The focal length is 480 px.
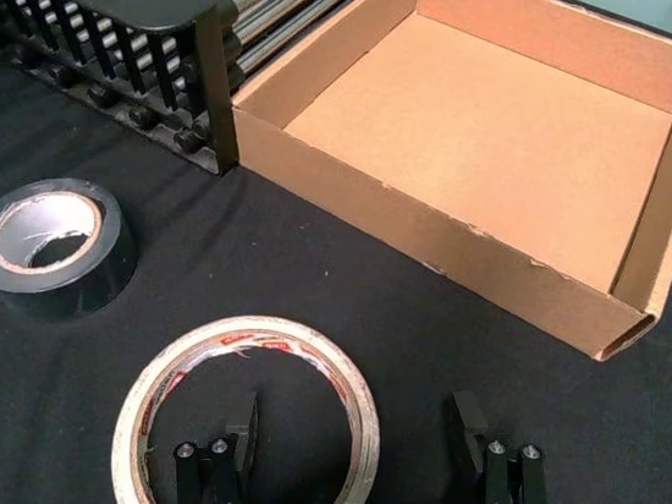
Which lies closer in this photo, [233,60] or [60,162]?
[233,60]

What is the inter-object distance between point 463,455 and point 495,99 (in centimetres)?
22.2

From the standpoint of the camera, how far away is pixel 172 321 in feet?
0.67

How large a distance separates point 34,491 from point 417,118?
0.25 meters

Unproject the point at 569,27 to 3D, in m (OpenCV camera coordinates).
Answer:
(0.148, -0.142, 0.305)

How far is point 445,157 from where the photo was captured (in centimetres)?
26.8

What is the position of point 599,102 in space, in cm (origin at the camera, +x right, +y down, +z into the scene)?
(16.7, -9.5, 30.5)

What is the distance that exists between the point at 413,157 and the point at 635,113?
15.4 cm

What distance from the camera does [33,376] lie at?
0.19 metres

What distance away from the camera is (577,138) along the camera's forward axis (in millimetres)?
283

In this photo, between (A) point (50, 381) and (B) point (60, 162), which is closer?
(A) point (50, 381)

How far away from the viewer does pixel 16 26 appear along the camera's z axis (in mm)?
280

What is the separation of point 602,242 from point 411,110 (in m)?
0.13

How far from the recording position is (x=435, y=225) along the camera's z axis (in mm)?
201

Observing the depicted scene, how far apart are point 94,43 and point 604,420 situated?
11.56 inches

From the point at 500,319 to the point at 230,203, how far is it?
0.14 meters

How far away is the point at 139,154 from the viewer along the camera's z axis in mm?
258

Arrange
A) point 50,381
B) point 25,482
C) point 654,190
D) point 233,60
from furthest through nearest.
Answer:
1. point 654,190
2. point 233,60
3. point 50,381
4. point 25,482

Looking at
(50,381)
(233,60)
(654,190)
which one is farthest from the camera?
(654,190)

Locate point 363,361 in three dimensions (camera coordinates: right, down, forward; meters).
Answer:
(0.011, 0.045, 0.196)

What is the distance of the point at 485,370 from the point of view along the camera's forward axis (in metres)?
0.20

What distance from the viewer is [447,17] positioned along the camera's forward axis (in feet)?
1.13

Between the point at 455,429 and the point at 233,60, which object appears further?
the point at 233,60
